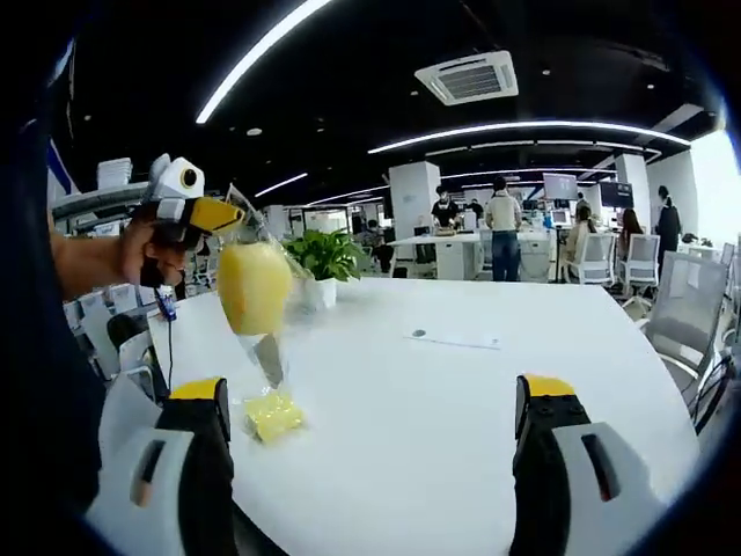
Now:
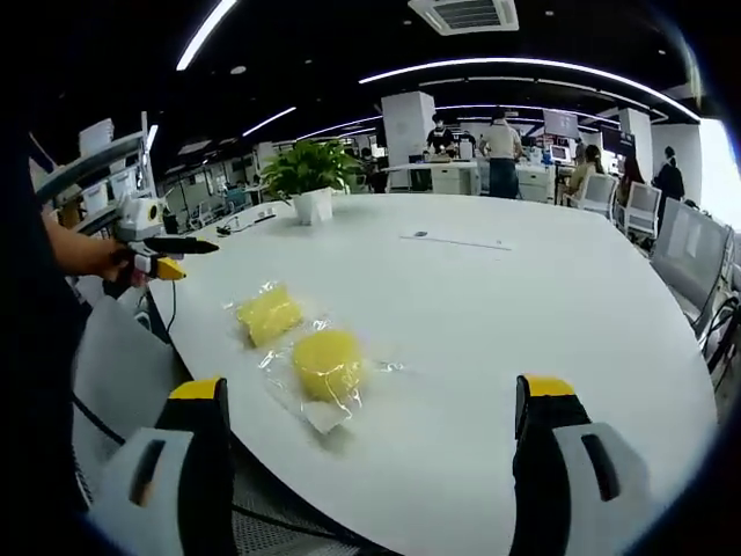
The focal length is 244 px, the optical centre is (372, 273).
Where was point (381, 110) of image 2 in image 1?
[388, 180]
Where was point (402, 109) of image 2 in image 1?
[408, 180]
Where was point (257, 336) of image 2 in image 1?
[265, 431]
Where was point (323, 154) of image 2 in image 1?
[329, 244]
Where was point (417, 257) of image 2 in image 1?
[413, 361]
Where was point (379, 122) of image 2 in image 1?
[386, 191]
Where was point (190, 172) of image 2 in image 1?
hidden
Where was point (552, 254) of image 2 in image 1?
[544, 348]
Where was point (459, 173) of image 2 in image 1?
[462, 246]
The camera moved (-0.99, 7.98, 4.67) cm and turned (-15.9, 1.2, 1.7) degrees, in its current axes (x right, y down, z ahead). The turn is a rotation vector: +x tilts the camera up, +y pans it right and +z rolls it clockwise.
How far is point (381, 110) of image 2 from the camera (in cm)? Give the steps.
In image 1: (388, 180)
Lens distortion: too large to triangulate
Depth ≈ 508.4 cm
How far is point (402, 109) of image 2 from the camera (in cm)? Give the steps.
In image 1: (408, 180)
Lens distortion: too large to triangulate
Depth ≈ 477.1 cm
